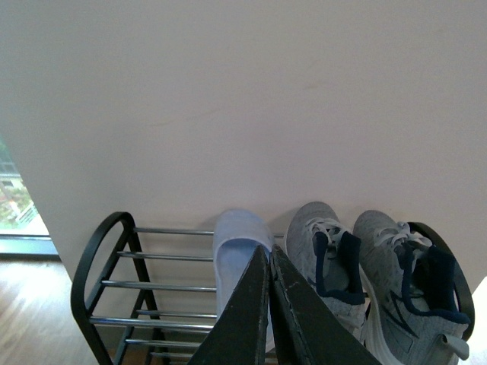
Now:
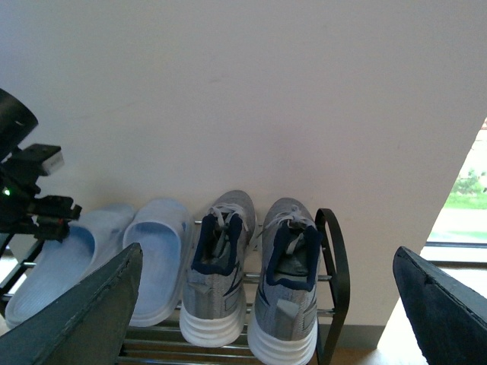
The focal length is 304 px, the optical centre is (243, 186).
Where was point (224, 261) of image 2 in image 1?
moved
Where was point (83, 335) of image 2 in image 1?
on the gripper
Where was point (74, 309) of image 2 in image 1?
on the gripper
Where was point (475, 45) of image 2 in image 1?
out of view
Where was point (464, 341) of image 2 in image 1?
on the gripper
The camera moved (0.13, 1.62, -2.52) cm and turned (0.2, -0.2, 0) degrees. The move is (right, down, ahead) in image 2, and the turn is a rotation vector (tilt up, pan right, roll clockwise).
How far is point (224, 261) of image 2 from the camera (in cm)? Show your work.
In image 1: it moved, so can't triangulate
Estimated depth ≈ 35.8 cm
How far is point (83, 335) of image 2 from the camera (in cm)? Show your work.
In image 1: it moves with the camera, so can't triangulate
Estimated depth ≈ 6.9 cm
